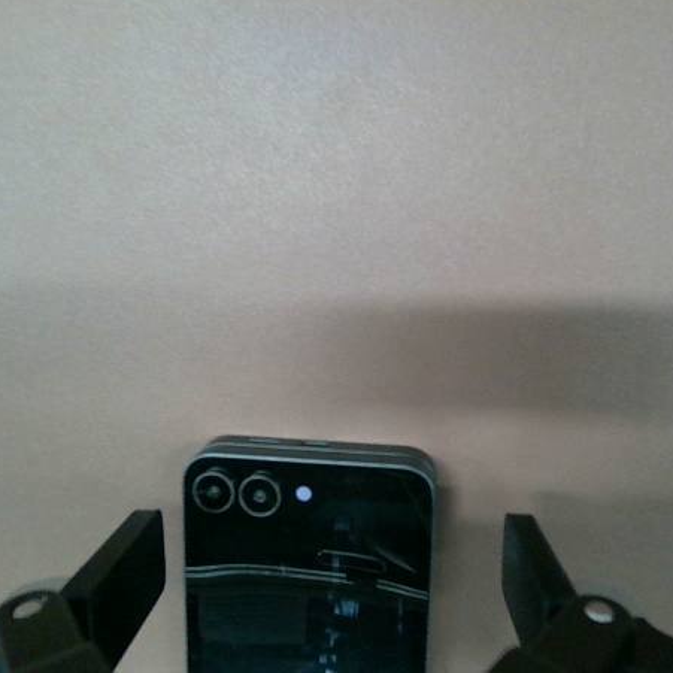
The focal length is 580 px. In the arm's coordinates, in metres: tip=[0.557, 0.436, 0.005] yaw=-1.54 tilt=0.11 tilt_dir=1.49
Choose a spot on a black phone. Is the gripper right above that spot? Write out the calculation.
Black phone: pixel (309, 555)
Going straight down, the gripper lands at: (338, 527)
Gap right in the picture ≈ -0.007 m
Gap up in the picture ≈ -0.007 m
Picture right, in the arm's axes = (cos(yaw), sin(yaw)) = (cos(-1.54), sin(-1.54)) = (0.031, -1.000)
Picture up, in the arm's axes = (-sin(yaw), cos(yaw)) = (1.000, 0.031)
Move = gap right * picture right + gap up * picture up = -0.007 * (0.031, -1.000) + (-0.007) * (1.000, 0.031) = (-0.007, 0.007) m
Goal = tip + move = (0.557, 0.436) + (-0.007, 0.007) = (0.550, 0.443) m
Distance to move = sqrt((-0.007)^2 + 0.007^2) = 0.010 m
Lined up (within 0.02 m)? 0.010 < 0.02, so yes
